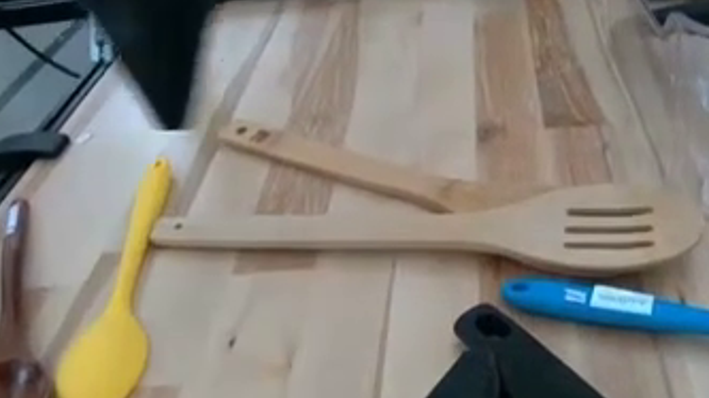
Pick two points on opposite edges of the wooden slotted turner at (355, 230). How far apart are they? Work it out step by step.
Actual size ≈ 29.9 cm
Edge pixels: (154, 230), (701, 230)
Size in pixels = 701 - 154 = 547 px
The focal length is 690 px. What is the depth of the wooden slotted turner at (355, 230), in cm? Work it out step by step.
Depth = focal length × actual size / size in pixels = 690 × 29.9 / 547 = 37.7 cm
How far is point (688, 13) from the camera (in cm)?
43.0
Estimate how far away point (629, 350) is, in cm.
30.3
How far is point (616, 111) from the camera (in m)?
0.446
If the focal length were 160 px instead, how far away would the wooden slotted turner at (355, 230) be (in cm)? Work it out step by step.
Depth = focal length × actual size / size in pixels = 160 × 29.9 / 547 = 8.7 cm
